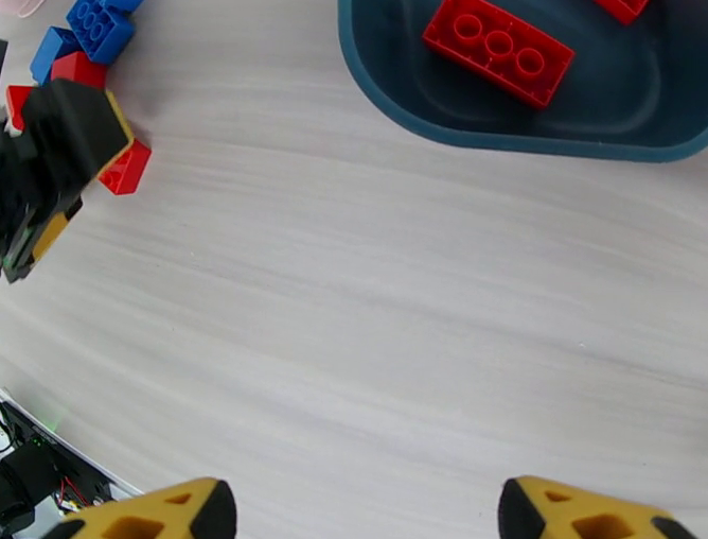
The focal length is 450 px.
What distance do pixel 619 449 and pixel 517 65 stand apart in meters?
0.22

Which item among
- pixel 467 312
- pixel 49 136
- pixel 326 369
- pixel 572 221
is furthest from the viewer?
pixel 326 369

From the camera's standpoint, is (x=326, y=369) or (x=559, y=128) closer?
(x=559, y=128)

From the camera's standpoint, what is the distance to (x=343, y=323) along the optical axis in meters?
0.24

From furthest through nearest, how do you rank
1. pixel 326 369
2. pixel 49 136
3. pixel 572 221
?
pixel 326 369 > pixel 572 221 > pixel 49 136

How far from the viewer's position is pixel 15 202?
0.477ft

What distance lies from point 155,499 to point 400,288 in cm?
17.2

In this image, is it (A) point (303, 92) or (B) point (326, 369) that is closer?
(A) point (303, 92)

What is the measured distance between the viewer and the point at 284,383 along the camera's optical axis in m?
0.26

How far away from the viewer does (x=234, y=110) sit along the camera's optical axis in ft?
0.77

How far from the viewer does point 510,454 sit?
23.2 centimetres

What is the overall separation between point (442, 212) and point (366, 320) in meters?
0.07

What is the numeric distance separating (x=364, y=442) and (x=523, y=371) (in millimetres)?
103

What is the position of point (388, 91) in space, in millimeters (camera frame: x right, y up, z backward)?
(12, 65, -155)

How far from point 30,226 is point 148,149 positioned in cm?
11.1

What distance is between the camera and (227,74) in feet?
0.76

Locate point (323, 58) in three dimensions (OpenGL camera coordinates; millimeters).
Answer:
(-17, 111, -217)

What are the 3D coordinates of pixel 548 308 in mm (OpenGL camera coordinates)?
(98, -19, -211)

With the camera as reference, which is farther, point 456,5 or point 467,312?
point 467,312

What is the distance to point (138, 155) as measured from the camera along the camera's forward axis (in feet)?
0.81

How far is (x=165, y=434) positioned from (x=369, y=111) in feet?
0.88

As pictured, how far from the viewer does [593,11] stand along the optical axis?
0.17 meters

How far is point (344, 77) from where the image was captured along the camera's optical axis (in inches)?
8.51
